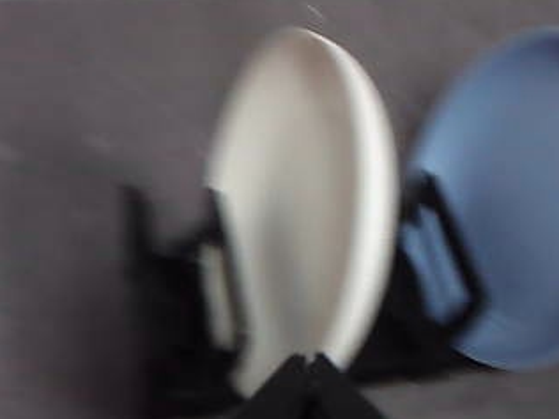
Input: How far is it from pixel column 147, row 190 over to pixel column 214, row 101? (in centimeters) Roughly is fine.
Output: That's roughly 11 centimeters.
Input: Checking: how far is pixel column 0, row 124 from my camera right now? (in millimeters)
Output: Somewhere near 610 millimeters.
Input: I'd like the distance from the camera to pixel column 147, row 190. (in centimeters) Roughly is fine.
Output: Roughly 58 centimeters.
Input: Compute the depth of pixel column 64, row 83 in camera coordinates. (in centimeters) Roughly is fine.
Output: Maybe 65 centimeters.
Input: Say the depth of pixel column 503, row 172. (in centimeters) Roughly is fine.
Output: 51 centimeters.
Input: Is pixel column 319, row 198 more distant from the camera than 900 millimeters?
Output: No
